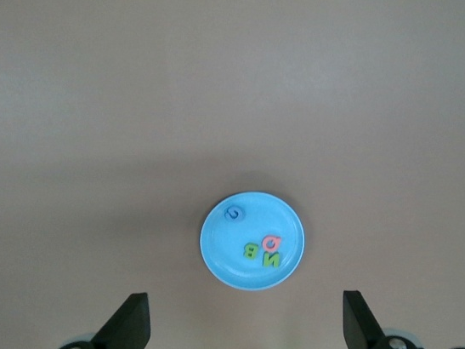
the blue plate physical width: 19.6 cm
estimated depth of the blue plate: 64.5 cm
